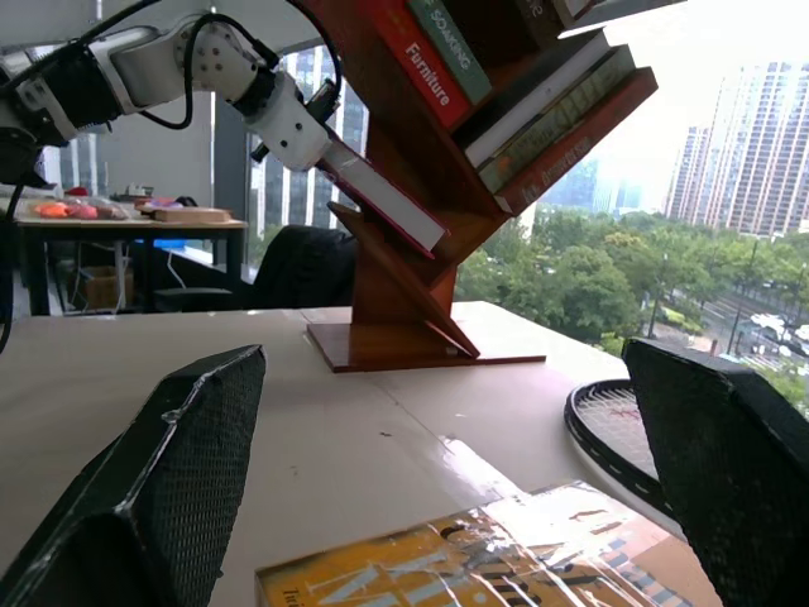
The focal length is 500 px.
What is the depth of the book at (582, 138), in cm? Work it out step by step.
Physical size: about 19.6 cm
Edge pixels: (508, 204), (653, 76)
Apparent size = sqrt((653 - 508)^2 + (204 - 76)^2) = 193 px
Distance = focal length * physical size / apparent size = 500 * 19.6 / 193 = 50.8 cm
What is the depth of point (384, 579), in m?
0.235
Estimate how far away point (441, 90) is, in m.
0.482
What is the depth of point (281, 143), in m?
0.438
